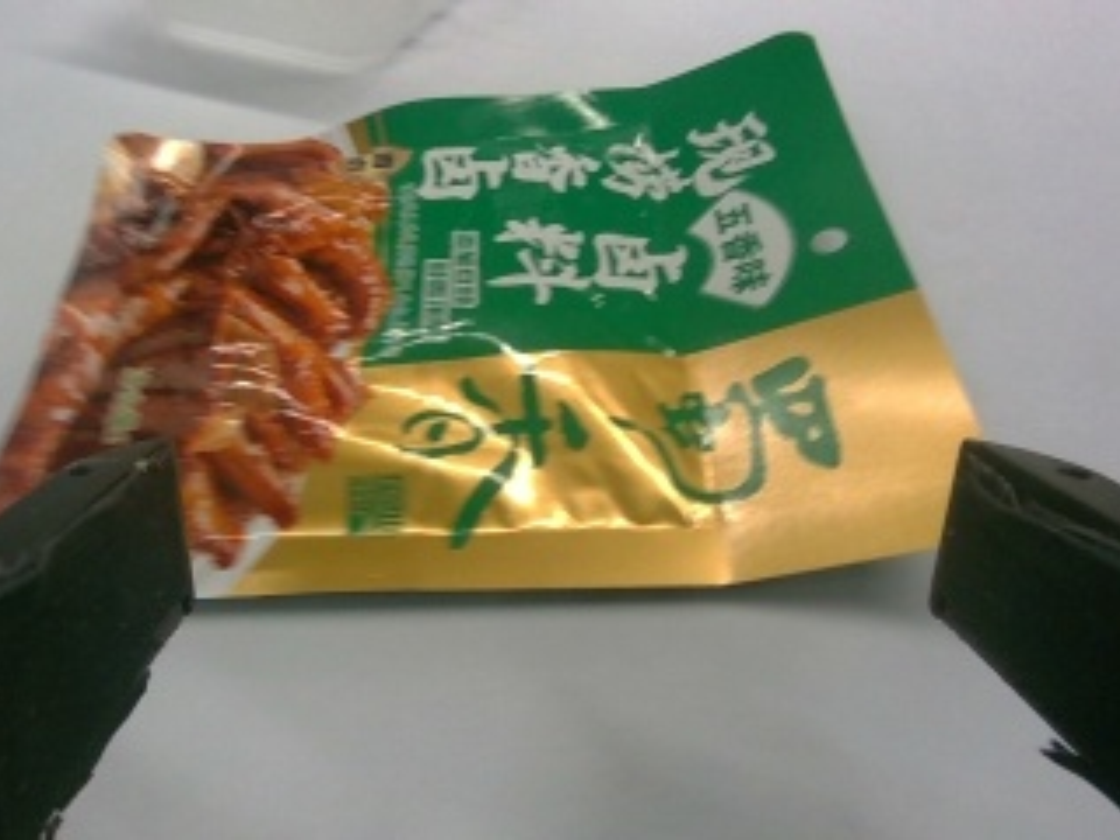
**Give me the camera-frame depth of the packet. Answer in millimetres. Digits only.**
191

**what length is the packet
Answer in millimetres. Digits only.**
224

